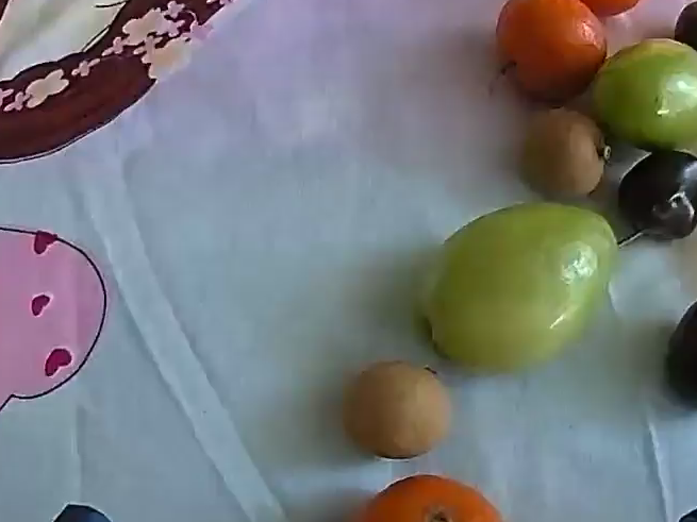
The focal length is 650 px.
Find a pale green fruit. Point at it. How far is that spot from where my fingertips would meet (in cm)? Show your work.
Where the fingertips would meet: at (389, 495), depth ≈ 13.1 cm
Pale green fruit: at (520, 279), depth ≈ 14.6 cm
Ahead = object depth − fingertip depth = 14.6 − 13.1 = 1.5 cm
Right of the fingertips ≈ 3.0 cm
Down from the fingertips ≈ -4.6 cm
Straight-line distance = √(ahead² + right² + down²) = √(1.5² + 3.0² + (-4.6)²) = 5.7 cm
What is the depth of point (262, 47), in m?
0.201
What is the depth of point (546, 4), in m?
0.174
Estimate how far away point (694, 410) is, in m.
0.163
